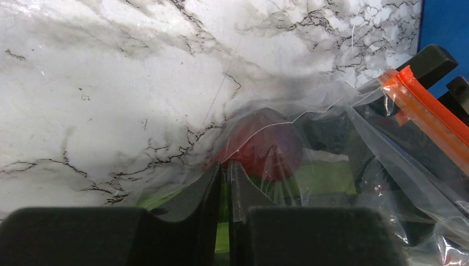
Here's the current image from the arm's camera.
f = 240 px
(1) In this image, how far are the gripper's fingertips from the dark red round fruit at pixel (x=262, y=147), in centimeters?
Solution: 3.7cm
